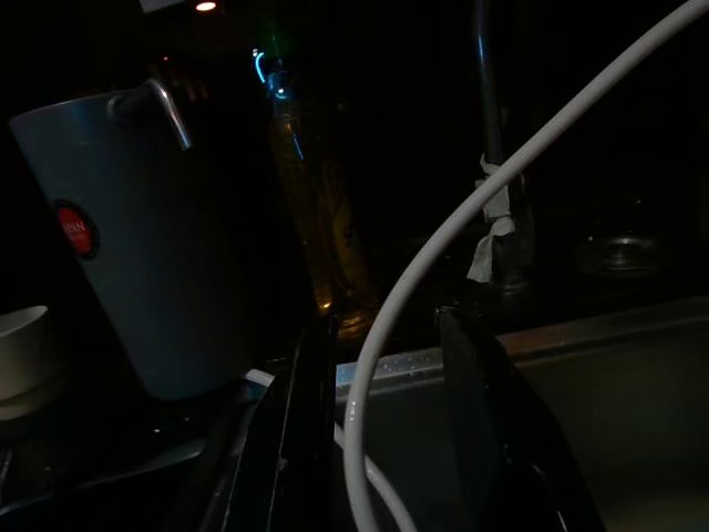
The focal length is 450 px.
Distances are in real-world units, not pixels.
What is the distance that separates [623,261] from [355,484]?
31.5 cm

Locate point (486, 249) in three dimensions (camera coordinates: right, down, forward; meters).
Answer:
(0.113, -0.005, 0.374)

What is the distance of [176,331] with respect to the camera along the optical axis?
34.4cm

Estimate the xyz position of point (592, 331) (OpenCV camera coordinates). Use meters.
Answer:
(0.186, 0.059, 0.343)

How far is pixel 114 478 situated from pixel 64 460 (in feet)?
0.190

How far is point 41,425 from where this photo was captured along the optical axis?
369mm

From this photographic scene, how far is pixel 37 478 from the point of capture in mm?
299

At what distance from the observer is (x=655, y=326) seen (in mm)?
332

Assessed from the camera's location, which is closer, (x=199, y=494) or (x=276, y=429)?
(x=276, y=429)

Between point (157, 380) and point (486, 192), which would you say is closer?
point (486, 192)

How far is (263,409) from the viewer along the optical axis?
0.242ft

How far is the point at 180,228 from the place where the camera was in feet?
1.074

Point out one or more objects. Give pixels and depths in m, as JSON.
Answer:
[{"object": "white hose", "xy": [444, 239], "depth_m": 0.205}]

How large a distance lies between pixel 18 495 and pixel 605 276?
457 millimetres

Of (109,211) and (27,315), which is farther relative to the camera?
(27,315)

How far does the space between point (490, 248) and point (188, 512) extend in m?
0.287

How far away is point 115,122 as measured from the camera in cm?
29.2

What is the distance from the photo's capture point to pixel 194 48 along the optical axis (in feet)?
1.270
